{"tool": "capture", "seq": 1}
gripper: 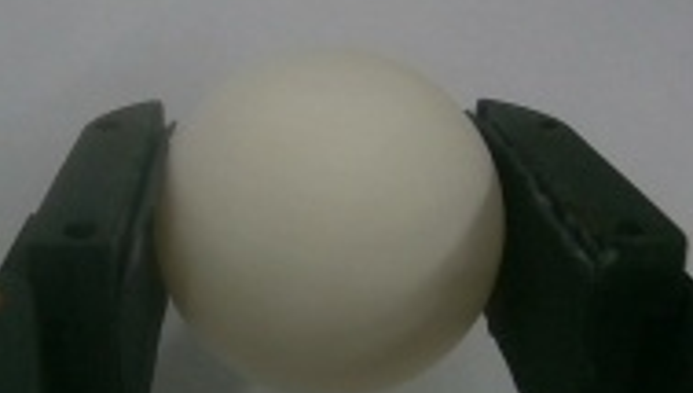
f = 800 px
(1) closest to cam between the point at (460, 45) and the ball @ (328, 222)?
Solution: ball @ (328, 222)
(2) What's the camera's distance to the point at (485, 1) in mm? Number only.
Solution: 183
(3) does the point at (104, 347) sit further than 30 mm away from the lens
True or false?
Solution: True
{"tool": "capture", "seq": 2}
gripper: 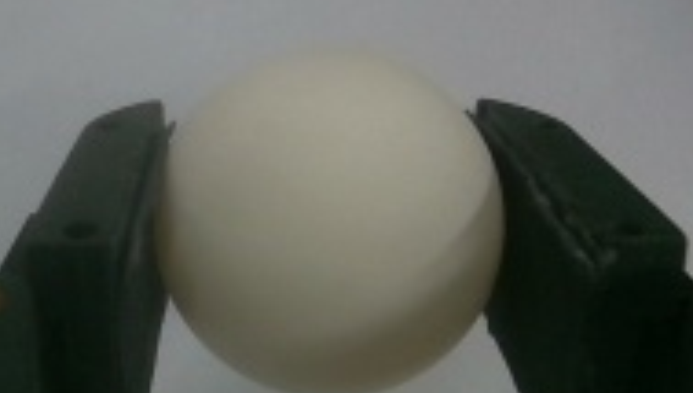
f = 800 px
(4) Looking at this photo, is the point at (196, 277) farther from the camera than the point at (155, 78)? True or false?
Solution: False
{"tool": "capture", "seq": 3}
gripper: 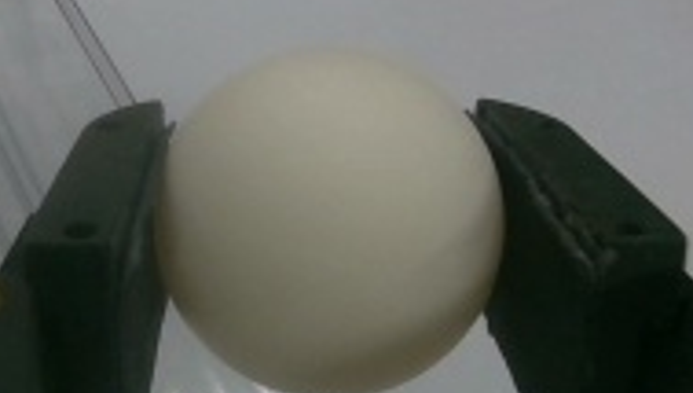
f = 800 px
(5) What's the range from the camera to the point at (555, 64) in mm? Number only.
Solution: 327
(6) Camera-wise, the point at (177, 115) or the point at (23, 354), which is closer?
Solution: point at (23, 354)
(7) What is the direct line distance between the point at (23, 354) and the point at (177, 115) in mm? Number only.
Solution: 195
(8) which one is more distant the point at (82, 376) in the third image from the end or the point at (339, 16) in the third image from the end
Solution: point at (339, 16) in the third image from the end
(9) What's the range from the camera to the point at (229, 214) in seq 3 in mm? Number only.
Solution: 81
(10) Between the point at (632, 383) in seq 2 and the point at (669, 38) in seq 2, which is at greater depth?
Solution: point at (669, 38) in seq 2
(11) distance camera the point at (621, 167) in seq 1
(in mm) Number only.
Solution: 173
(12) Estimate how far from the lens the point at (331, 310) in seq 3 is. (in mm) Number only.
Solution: 79
